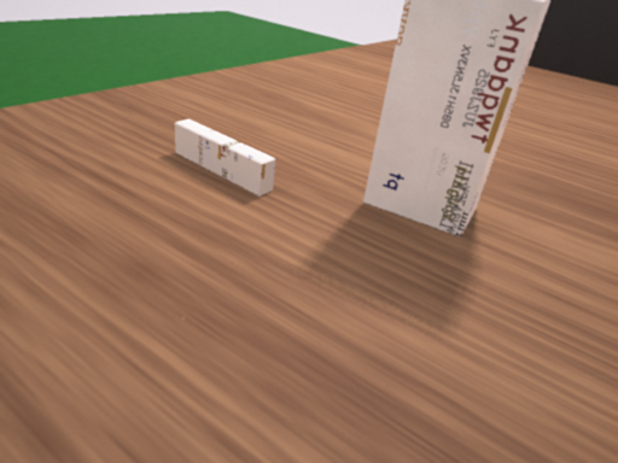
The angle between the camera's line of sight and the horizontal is 32 degrees.
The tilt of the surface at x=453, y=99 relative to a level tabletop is 90 degrees.
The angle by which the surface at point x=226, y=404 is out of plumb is 90 degrees.
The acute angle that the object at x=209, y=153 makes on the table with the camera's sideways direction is 39 degrees.
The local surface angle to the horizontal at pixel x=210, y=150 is 90 degrees.
